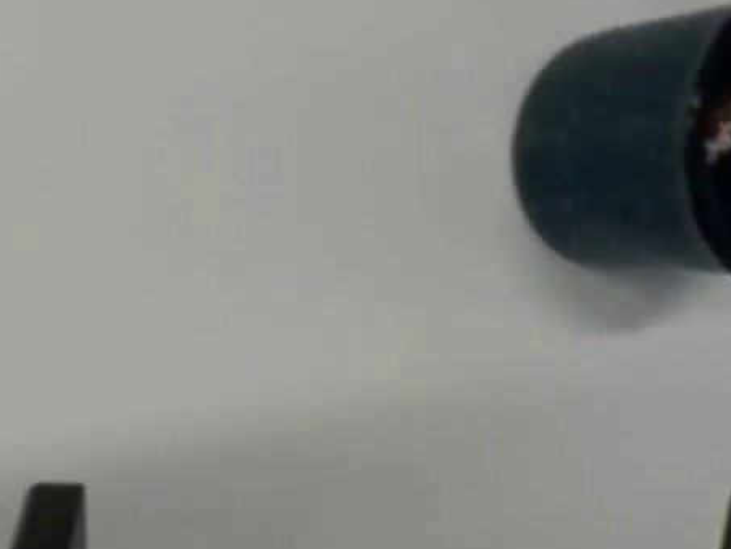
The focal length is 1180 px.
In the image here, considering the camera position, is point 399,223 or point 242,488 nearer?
point 242,488

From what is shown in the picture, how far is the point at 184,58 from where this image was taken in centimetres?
41.1

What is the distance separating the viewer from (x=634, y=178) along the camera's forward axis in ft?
1.44

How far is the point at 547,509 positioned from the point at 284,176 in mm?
190

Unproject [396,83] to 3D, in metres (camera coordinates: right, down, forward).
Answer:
(0.010, -0.071, 0.460)

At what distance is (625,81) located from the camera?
446 mm

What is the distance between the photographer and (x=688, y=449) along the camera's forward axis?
56.0 cm

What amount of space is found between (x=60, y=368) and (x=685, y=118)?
0.725ft

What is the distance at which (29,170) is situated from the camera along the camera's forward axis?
382mm

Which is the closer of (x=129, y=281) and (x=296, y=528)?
(x=129, y=281)

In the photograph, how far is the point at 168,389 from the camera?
0.41 metres

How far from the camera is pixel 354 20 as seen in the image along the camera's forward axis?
1.473ft

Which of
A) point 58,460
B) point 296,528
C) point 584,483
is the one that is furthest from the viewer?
point 584,483

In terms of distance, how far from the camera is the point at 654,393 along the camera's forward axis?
546 mm

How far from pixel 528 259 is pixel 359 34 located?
118 millimetres

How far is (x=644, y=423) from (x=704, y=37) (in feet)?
0.62

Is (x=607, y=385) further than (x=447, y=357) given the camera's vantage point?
Yes

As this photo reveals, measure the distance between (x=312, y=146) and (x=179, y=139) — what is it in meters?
0.05

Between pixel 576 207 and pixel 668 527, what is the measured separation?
17.6 centimetres

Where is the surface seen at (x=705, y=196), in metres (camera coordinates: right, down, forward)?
(0.110, -0.025, 0.420)

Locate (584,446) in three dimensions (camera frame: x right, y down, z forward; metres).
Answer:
(0.093, 0.075, 0.525)

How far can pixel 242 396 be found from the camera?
43.0 cm

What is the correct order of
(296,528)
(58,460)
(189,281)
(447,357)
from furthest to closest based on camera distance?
1. (447,357)
2. (296,528)
3. (189,281)
4. (58,460)
